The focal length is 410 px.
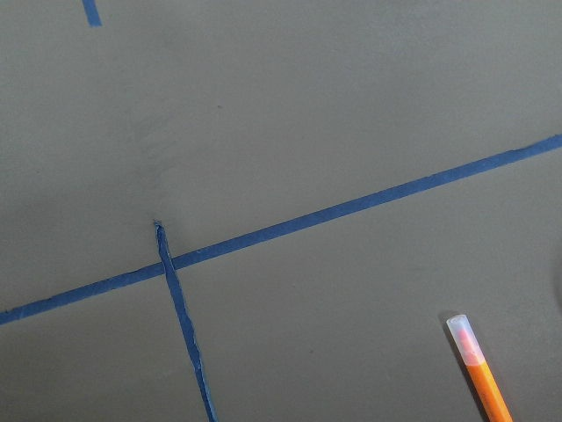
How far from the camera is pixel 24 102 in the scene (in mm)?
336

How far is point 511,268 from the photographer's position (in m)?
0.326

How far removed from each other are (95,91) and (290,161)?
0.560ft

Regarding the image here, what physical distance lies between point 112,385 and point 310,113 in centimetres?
27.0

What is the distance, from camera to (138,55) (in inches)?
13.26

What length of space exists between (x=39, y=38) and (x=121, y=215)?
0.164 m

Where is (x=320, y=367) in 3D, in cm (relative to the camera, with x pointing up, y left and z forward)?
(-12.2, -3.1, 32.5)

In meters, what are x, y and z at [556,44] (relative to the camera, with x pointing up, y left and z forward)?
(0.139, -0.225, 0.333)

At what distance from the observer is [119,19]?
0.338 metres

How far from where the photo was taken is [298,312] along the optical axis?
0.327 m

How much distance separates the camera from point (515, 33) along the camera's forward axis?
0.333 m

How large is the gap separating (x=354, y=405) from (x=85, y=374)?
0.708 ft

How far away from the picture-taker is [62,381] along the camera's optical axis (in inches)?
12.85

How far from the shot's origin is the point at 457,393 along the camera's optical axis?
322mm

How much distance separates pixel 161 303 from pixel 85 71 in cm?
20.1

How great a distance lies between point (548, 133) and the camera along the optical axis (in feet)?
1.082

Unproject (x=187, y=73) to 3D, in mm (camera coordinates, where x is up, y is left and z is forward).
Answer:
(115, 77, 336)

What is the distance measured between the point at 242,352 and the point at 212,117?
7.52 inches
